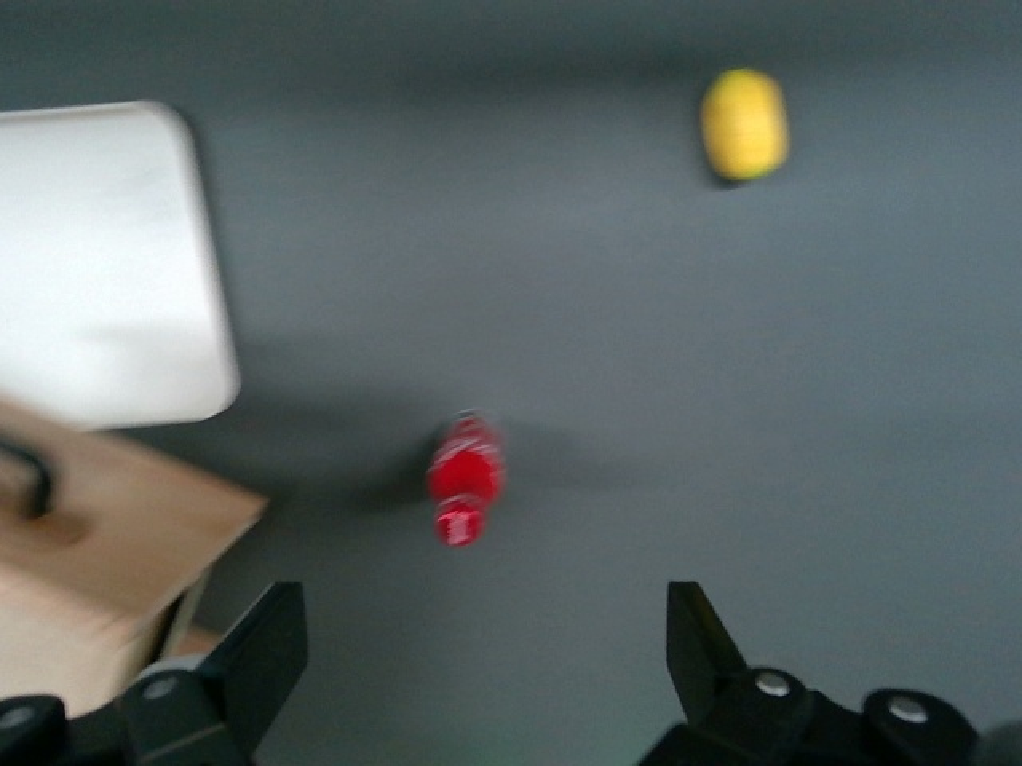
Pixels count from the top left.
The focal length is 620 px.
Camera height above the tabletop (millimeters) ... 555
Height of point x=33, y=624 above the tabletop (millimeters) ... 249
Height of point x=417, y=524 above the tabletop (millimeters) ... 0
